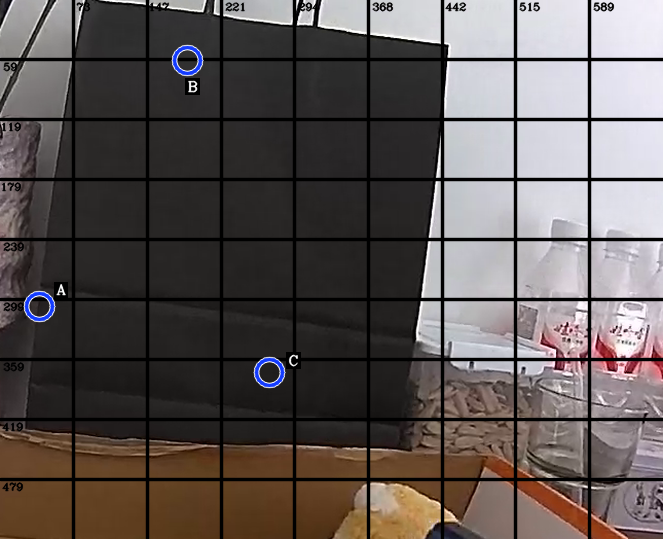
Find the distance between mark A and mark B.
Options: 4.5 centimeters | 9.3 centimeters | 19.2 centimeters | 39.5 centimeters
19.2 centimeters
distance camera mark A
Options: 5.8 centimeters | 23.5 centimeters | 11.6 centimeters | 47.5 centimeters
47.5 centimeters
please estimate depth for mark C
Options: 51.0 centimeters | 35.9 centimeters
51.0 centimeters
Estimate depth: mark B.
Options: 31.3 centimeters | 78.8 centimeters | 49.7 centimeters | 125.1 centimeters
49.7 centimeters
